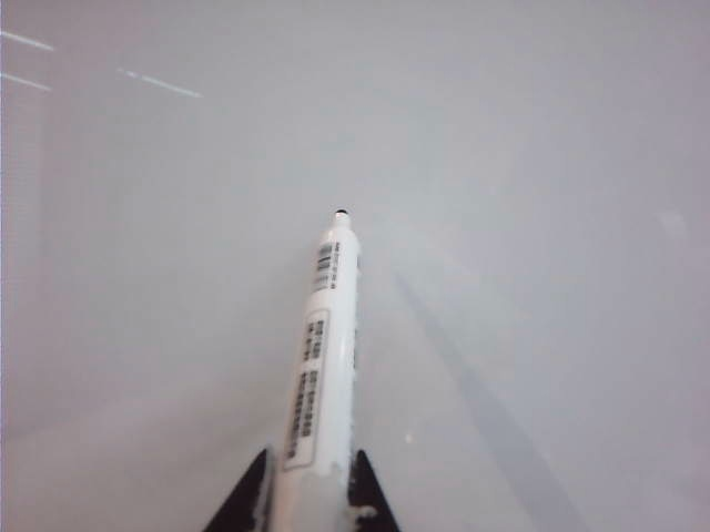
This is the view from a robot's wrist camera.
What's the depth of the spot at pixel (251,505) in this frame?
a. 0.008 m
b. 0.038 m
c. 0.018 m
d. 0.080 m
=> d
What's the depth of the spot at pixel (242,510) in this frame?
a. 0.046 m
b. 0.026 m
c. 0.138 m
d. 0.079 m
=> d
